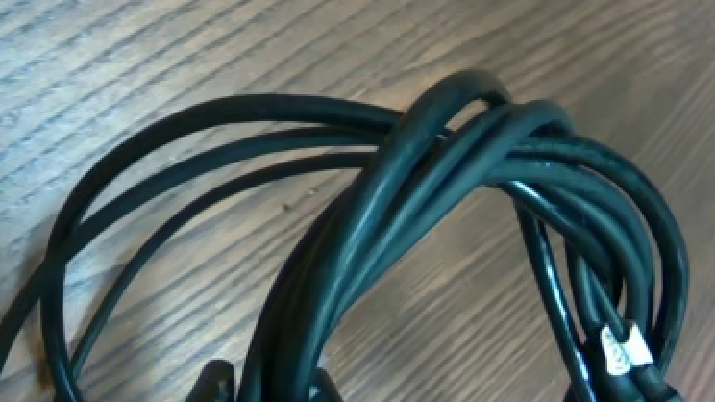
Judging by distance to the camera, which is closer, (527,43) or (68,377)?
(68,377)

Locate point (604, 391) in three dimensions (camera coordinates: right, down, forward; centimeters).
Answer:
(5.2, 4.0, 14.1)

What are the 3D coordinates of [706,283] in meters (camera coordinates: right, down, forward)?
(0.160, 0.038, 0.313)

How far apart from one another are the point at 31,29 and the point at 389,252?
0.129 metres

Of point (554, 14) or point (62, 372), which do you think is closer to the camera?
point (62, 372)

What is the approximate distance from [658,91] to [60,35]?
0.268m

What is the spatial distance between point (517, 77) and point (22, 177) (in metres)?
0.190

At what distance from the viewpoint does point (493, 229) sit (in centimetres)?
24.3

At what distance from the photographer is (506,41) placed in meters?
0.259

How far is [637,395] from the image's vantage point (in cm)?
14.0

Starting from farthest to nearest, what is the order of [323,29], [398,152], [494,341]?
1. [494,341]
2. [323,29]
3. [398,152]

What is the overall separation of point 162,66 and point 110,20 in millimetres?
20

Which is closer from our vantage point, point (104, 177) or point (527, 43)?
point (104, 177)

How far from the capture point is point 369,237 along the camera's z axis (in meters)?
0.085

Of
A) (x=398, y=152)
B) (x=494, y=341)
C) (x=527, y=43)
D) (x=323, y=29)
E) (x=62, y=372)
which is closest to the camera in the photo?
(x=398, y=152)

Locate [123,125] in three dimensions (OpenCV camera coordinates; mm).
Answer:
(-66, -21, 169)

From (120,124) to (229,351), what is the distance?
0.073m

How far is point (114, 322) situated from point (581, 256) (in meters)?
0.116

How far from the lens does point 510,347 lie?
0.241 meters

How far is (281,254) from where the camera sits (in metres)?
0.193

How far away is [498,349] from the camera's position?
0.238m

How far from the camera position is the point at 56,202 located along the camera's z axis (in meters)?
0.158

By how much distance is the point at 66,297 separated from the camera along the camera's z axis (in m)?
0.157
